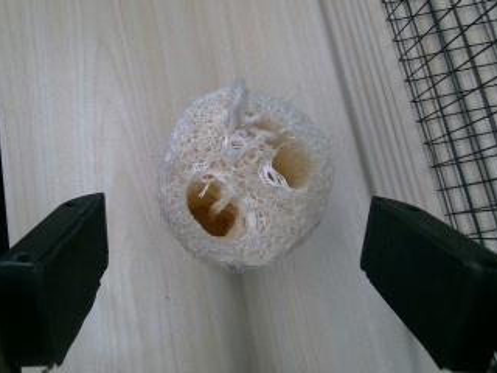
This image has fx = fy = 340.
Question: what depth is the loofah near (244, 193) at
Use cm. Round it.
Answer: Close to 11 centimetres.

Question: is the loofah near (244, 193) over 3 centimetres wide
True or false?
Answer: true

